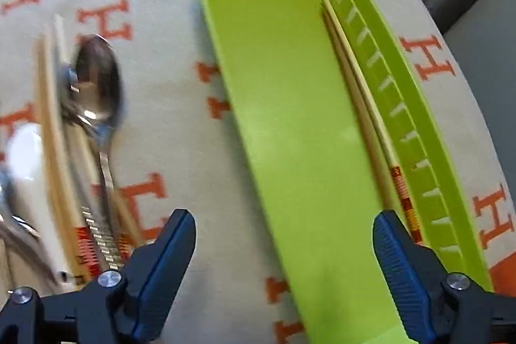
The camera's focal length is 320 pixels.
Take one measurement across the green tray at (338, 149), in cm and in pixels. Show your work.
Real size ~ 11.8 cm
Endpoints: (254, 180), (431, 117)
Size in pixels = sqrt((431 - 254)**2 + (180 - 117)**2) = 188 px
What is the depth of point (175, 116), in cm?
20.5
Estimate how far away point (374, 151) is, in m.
0.218
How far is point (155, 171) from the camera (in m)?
0.191
